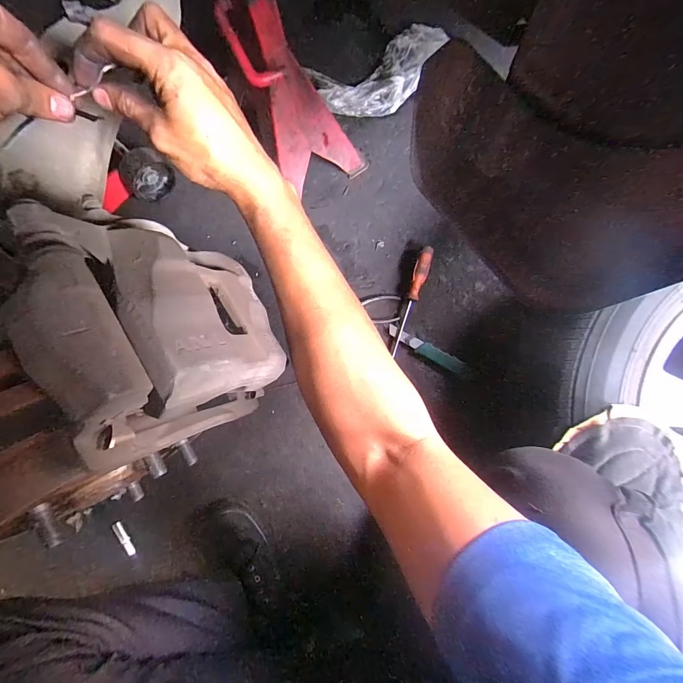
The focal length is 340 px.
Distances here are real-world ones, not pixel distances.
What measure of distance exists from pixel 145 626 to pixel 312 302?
1.257 ft

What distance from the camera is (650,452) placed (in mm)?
414

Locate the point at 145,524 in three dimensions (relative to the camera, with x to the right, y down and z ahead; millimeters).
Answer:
(-367, 343, 633)

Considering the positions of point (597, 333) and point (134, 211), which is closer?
point (597, 333)

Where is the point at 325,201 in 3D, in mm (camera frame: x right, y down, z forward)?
(-32, -285, 687)

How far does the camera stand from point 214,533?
0.602 metres

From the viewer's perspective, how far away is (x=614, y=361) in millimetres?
423

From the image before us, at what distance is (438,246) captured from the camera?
646 mm

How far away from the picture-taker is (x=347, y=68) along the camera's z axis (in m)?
0.715

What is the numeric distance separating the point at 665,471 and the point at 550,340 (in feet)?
0.654

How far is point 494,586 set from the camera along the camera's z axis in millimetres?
185

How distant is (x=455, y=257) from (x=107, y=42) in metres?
0.572

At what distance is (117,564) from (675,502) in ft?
2.873

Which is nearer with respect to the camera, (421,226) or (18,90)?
(18,90)

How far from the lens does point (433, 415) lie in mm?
652

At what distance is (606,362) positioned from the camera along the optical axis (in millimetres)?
422

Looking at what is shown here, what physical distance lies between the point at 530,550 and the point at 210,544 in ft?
1.915

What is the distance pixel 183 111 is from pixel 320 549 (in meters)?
0.649

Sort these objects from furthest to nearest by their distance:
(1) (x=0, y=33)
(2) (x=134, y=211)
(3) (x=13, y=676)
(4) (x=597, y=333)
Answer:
1. (2) (x=134, y=211)
2. (4) (x=597, y=333)
3. (3) (x=13, y=676)
4. (1) (x=0, y=33)

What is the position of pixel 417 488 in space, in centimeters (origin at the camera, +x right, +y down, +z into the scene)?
(5.3, 10.3, 23.5)

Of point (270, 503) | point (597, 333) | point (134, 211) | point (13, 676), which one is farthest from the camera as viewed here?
point (134, 211)

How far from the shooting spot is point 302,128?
1.869ft

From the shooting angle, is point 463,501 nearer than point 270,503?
Yes
